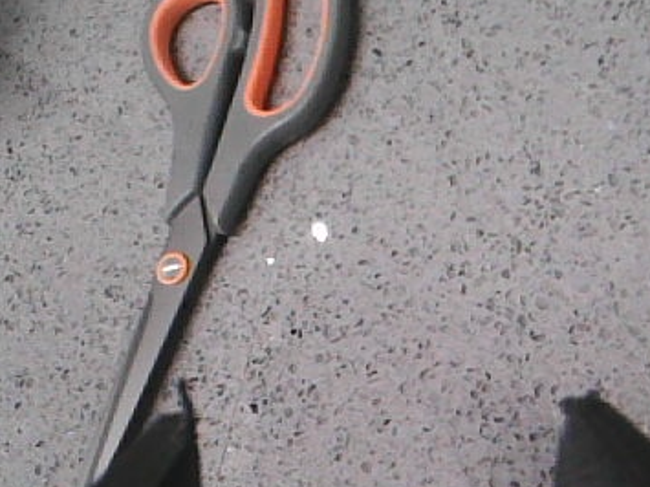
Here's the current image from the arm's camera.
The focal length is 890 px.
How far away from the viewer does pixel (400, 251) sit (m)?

0.26m

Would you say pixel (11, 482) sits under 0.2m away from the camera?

nope

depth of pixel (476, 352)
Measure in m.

0.24m

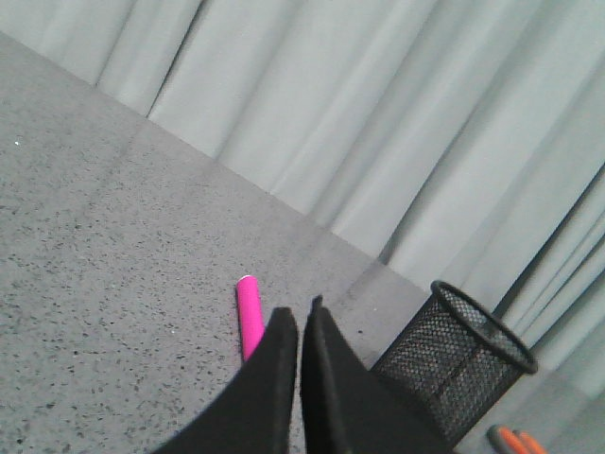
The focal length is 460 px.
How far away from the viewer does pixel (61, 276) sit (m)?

0.26m

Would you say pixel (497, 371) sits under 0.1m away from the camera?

nope

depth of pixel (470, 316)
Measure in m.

0.38m

